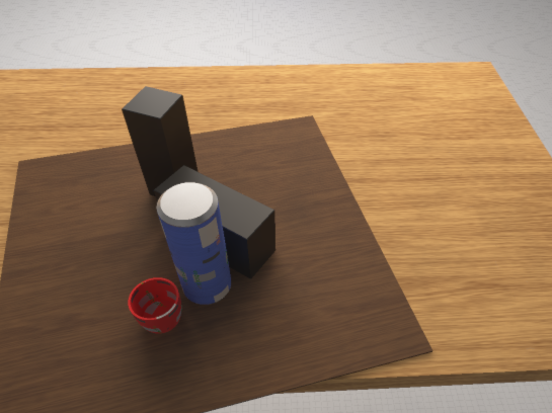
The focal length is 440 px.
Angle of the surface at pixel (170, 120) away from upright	0°
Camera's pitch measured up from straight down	44°
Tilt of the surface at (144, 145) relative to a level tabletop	90°
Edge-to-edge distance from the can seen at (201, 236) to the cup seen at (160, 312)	0.8 centimetres
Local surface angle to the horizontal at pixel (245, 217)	0°
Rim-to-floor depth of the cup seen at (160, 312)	3.4 centimetres
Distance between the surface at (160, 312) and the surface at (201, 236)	12.5 centimetres
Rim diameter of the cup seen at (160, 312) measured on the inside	4.5 centimetres
